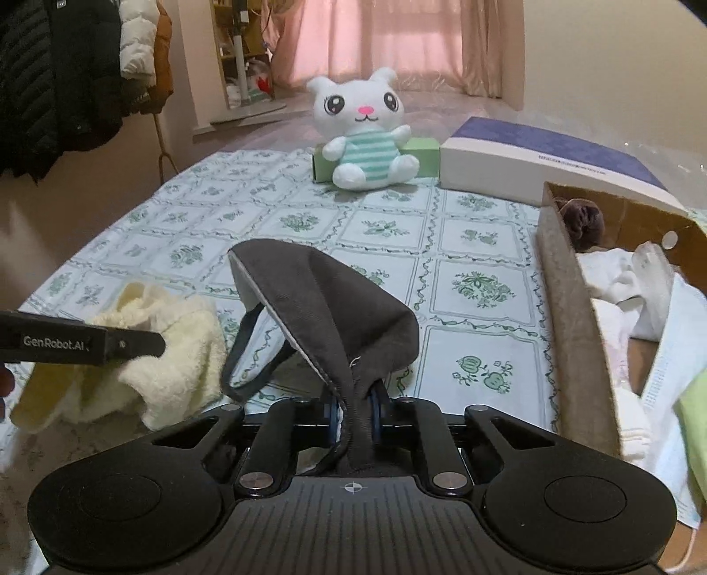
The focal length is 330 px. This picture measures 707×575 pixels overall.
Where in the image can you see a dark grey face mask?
(327,305)

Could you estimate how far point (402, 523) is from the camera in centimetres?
4.7

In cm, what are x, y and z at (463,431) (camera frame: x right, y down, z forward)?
(3.0, 3.4, 8.2)

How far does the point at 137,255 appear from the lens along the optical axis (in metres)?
0.34

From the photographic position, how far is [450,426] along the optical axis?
84 mm

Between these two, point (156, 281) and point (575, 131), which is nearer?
point (156, 281)

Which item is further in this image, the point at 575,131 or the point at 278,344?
the point at 575,131

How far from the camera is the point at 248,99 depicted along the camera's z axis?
4.356 feet

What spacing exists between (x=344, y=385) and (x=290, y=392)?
0.262 feet

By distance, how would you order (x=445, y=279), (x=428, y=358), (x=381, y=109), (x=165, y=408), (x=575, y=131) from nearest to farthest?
(x=165, y=408), (x=428, y=358), (x=445, y=279), (x=381, y=109), (x=575, y=131)

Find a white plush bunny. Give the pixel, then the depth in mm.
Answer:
(363, 133), 377 mm

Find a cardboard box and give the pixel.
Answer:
(570, 310)

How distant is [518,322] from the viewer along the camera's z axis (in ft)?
0.73

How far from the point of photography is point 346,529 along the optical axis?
4.5cm

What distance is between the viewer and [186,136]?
135.1 centimetres

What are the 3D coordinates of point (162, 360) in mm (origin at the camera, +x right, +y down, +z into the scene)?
(-113, 32, 173)

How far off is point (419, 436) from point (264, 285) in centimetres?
7.8

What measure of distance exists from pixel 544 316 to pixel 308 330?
7.70 inches

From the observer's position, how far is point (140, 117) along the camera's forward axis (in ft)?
3.42

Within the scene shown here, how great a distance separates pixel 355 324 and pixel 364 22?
2060 millimetres
